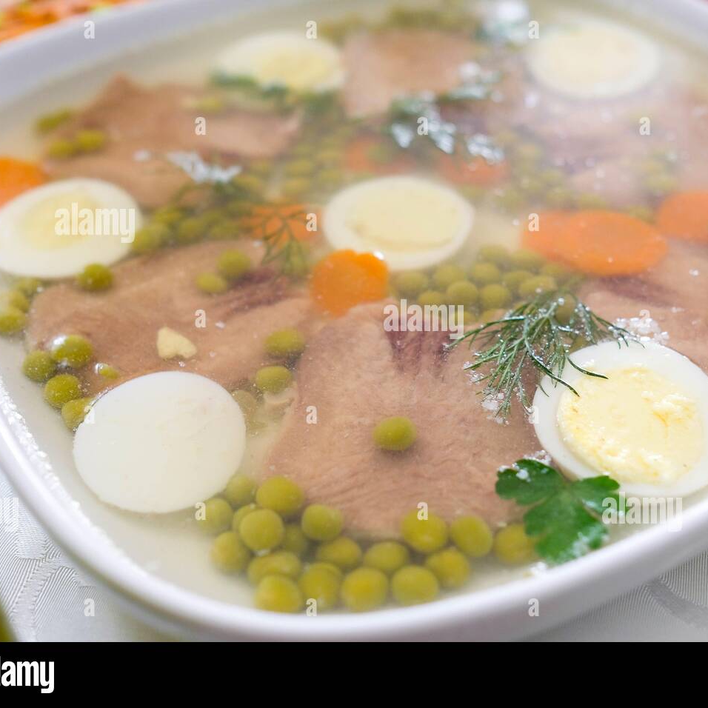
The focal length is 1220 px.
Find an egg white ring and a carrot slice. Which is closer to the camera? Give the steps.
Egg white ring: pixel (666, 369), depth ~ 25.7 cm
Carrot slice: pixel (597, 241), depth ~ 29.6 cm
Compare the depths: 25.7 < 29.6
Closer to the camera: egg white ring
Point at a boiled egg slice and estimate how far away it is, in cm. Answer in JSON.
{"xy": [638, 421], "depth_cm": 24.6}
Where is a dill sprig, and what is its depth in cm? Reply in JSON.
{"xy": [535, 345], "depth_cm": 26.6}
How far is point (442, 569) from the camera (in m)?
0.23
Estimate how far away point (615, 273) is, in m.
0.29
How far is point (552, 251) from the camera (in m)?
0.29
